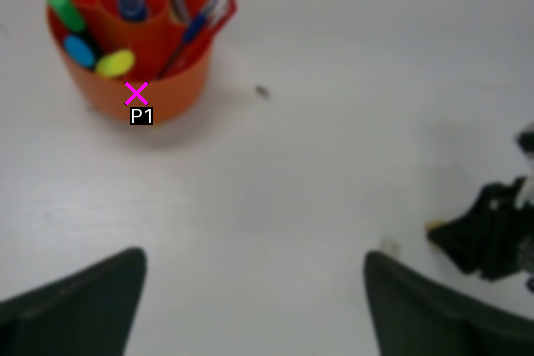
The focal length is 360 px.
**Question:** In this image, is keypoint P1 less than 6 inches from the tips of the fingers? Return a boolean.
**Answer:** False

